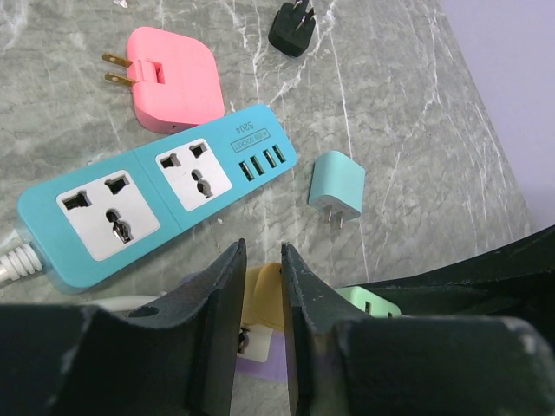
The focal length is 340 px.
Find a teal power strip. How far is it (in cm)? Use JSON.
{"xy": [91, 220], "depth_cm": 14.9}
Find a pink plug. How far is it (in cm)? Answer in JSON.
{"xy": [172, 78], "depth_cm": 21.0}
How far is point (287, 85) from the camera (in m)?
0.298
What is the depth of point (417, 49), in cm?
49.0
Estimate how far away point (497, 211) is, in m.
0.504
